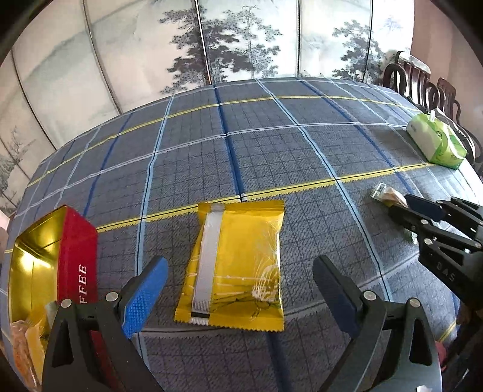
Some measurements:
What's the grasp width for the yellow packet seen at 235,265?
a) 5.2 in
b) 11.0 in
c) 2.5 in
c
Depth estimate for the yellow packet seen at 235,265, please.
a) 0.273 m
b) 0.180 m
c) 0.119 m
c
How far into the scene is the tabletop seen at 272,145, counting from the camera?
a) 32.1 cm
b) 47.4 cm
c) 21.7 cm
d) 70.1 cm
c
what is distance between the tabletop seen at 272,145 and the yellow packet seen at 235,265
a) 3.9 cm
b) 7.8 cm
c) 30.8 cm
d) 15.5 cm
d
